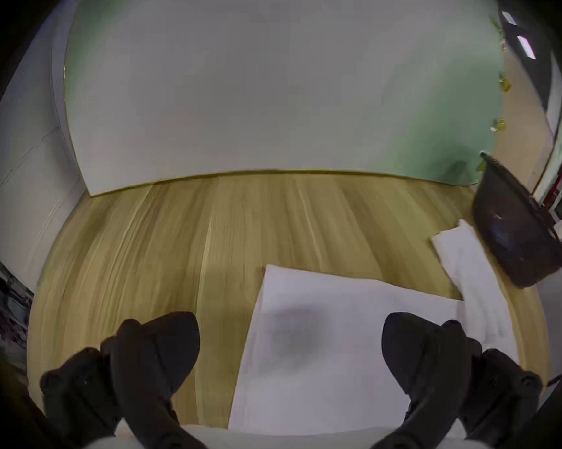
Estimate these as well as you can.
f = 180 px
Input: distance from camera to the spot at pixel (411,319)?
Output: 6.6 cm
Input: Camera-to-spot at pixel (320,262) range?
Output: 20.0 cm
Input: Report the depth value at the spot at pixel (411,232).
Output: 23.9 cm
